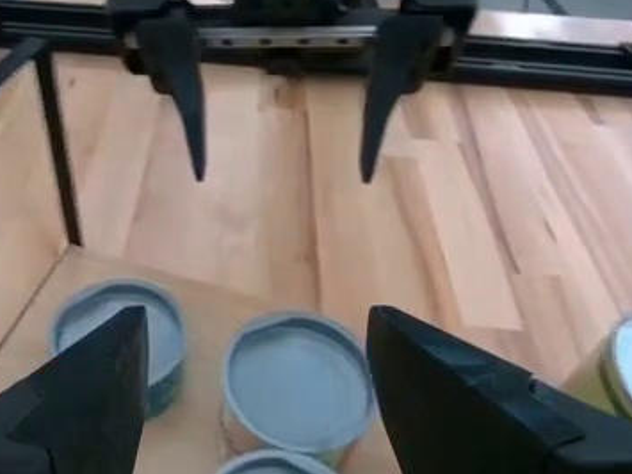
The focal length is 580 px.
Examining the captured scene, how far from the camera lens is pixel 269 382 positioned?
0.761ft

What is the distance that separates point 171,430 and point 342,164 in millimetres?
291

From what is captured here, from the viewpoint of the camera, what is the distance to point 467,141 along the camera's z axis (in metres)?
0.55

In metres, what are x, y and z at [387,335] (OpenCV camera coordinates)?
(0.011, 0.017, 0.101)

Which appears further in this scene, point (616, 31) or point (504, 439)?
point (616, 31)

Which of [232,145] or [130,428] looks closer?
[130,428]

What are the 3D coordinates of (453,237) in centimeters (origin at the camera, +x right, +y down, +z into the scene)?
(10.0, 0.0, 45.9)

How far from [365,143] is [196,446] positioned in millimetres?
164

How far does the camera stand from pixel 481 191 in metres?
0.50

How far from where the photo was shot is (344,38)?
0.996 feet

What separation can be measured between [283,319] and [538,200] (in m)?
0.33

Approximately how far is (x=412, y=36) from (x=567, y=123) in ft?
1.19

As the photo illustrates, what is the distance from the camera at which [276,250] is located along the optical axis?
41.8 cm

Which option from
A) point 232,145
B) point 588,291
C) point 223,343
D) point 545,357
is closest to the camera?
point 223,343

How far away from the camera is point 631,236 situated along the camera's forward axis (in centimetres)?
49.4

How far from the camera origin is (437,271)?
43.1 cm

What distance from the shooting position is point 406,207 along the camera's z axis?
0.47 meters
